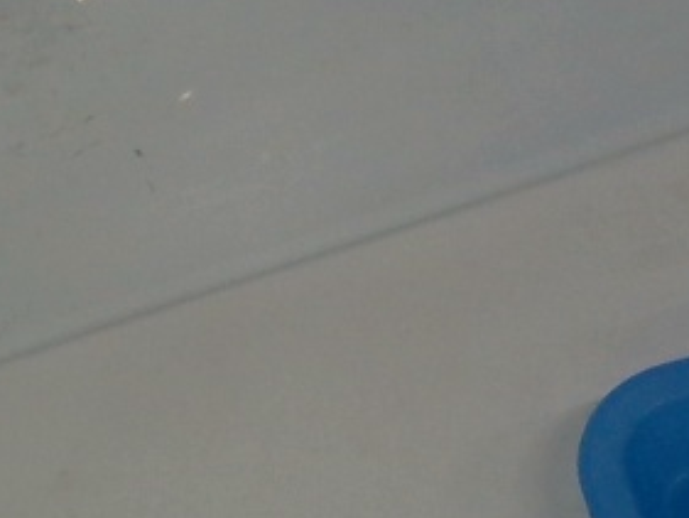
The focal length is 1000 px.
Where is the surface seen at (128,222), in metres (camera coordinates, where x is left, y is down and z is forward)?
(0.098, -0.016, 0.441)

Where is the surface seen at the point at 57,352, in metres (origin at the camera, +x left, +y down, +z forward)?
(0.132, 0.043, 0.446)

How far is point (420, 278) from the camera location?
0.410 metres

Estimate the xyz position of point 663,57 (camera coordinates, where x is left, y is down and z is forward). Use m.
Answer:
(-0.131, -0.083, 0.425)

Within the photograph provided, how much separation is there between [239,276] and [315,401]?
0.091m

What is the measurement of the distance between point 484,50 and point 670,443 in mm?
189

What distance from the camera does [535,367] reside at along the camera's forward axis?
1.187ft

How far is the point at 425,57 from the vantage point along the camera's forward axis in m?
0.420

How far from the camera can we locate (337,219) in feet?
1.463

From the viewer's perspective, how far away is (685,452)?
304 millimetres

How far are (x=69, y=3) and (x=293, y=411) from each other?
190mm

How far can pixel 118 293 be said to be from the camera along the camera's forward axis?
45.4 cm

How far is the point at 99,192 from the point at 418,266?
14.4 centimetres

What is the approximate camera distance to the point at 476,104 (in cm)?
42.9

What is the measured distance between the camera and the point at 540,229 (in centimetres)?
40.9

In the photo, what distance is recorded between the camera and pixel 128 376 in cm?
42.4

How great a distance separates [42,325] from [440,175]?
0.644 feet

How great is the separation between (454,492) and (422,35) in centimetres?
18.9
